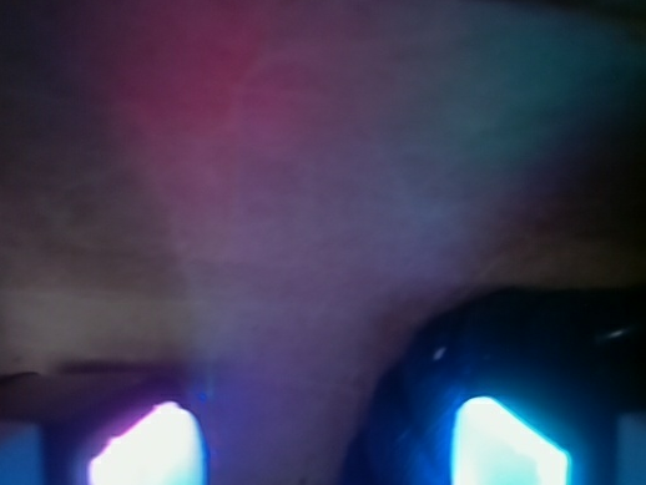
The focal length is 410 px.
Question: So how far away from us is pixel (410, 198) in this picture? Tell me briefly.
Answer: Looks like 9.0 cm.

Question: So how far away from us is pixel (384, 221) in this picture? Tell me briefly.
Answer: Looks like 9.0 cm.

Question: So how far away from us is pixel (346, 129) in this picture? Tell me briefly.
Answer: Looks like 8.9 cm.

